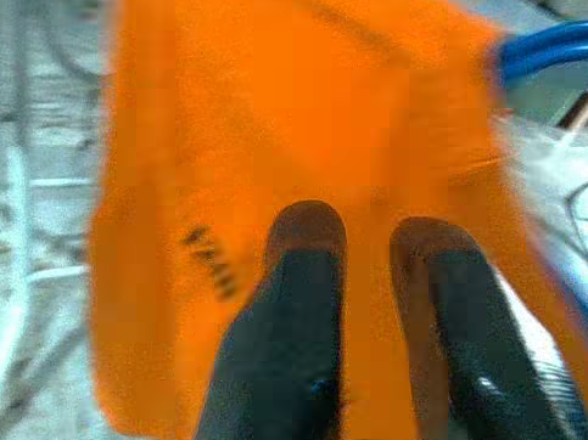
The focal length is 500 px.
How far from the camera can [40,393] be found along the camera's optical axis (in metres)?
0.826

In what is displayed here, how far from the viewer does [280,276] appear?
6.8 centimetres

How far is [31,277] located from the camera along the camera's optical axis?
912mm

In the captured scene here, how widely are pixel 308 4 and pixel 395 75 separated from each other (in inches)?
1.77

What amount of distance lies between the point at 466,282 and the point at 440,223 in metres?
0.021

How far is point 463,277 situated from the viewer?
0.068m

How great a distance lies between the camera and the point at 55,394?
2.725 feet

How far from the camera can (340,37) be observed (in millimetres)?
155

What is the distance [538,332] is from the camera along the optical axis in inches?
2.45

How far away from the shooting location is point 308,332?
0.061 metres

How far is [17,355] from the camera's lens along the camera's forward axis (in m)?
0.856

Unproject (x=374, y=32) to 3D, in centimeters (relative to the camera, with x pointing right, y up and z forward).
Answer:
(2.5, 5.7, 14.7)

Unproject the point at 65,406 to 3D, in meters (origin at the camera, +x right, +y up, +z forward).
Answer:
(-0.362, -0.297, 0.822)

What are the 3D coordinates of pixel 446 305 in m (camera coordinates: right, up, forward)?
(0.021, -0.012, 0.065)
